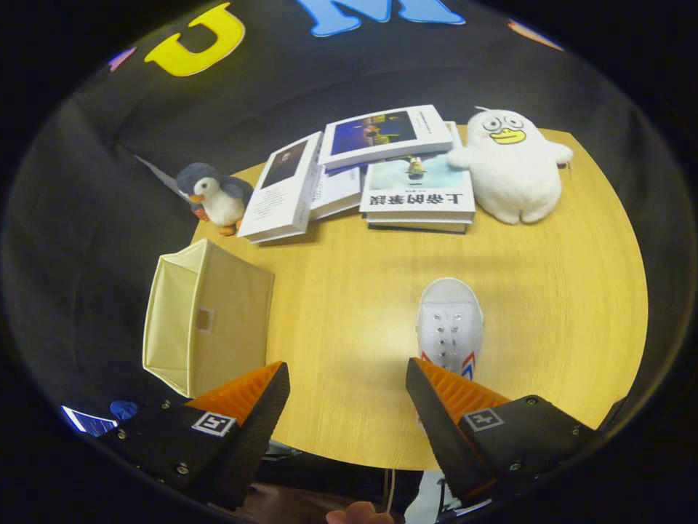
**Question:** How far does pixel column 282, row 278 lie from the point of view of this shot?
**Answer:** It's 45.4 cm away.

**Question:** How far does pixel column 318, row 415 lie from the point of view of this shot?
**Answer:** It's 30.9 cm away.

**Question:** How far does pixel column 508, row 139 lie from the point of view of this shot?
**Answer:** It's 22.1 cm away.

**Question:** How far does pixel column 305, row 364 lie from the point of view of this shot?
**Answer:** It's 35.8 cm away.

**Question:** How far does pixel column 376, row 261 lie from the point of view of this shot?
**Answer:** It's 39.2 cm away.

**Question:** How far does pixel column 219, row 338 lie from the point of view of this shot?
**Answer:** It's 30.7 cm away.

